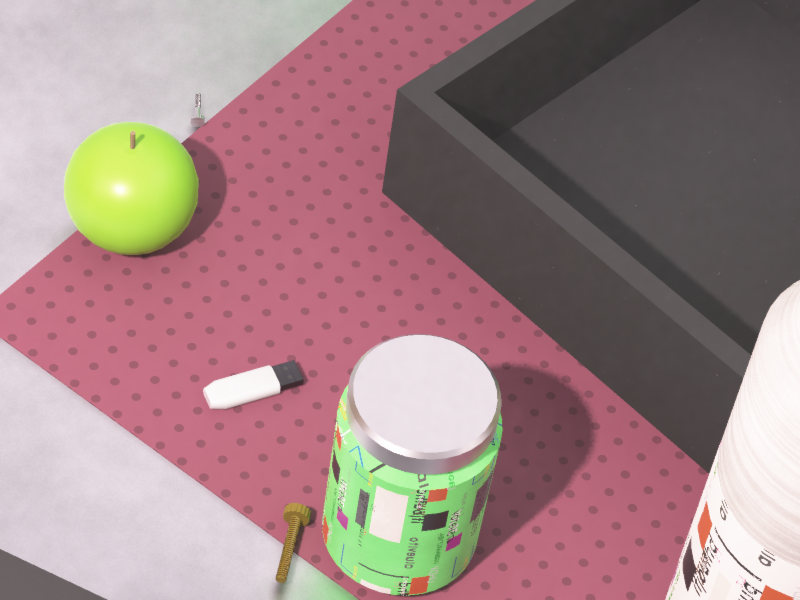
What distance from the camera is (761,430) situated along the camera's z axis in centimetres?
91.9

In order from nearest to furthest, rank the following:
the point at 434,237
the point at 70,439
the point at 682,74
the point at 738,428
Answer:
the point at 738,428, the point at 70,439, the point at 434,237, the point at 682,74

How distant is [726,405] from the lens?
1.124 meters

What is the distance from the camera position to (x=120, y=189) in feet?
3.817

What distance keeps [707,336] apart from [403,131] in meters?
0.188

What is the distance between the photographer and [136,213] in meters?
1.166

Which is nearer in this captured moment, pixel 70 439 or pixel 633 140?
pixel 70 439

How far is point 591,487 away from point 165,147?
254 mm

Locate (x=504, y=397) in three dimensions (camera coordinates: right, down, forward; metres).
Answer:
(0.049, 0.046, 1.178)

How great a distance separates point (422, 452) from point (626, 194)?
285 millimetres

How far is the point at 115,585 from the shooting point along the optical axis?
1.095 meters

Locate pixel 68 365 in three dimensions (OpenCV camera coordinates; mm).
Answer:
(-153, 30, 1163)

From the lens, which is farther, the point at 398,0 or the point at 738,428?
the point at 398,0

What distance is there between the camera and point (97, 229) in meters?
1.174

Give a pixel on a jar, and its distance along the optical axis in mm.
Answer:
(412, 464), 1025 mm

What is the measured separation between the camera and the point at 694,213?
1.256 meters

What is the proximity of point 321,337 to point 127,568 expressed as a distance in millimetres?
156

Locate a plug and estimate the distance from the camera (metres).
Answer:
(252, 385), 1.158 metres

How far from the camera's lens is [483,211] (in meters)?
1.189
